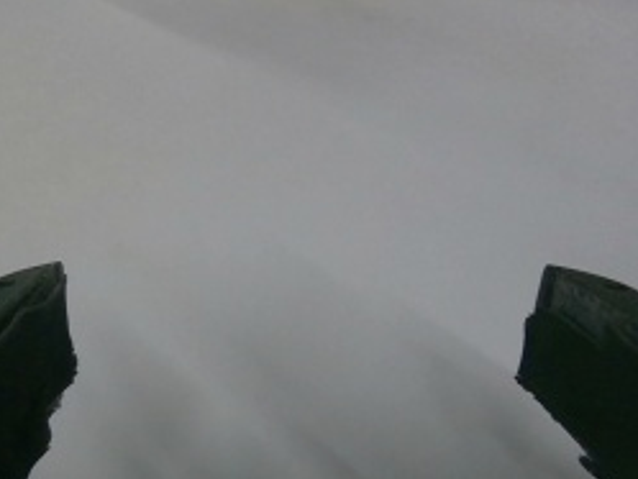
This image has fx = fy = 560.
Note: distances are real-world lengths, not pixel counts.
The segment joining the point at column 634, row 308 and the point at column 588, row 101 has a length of 0.185 meters.
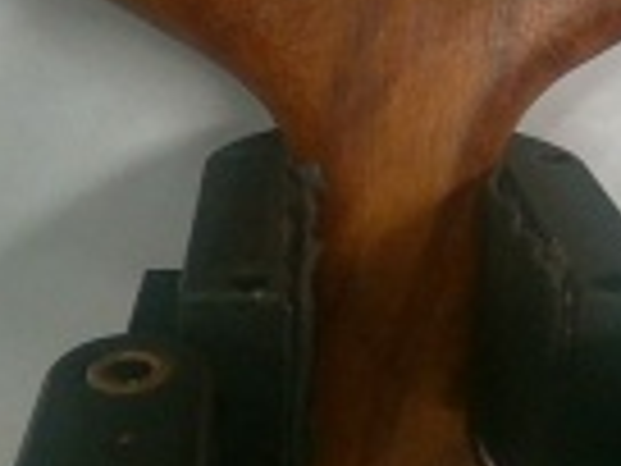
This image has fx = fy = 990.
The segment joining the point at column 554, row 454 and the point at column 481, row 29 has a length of 0.033 meters.
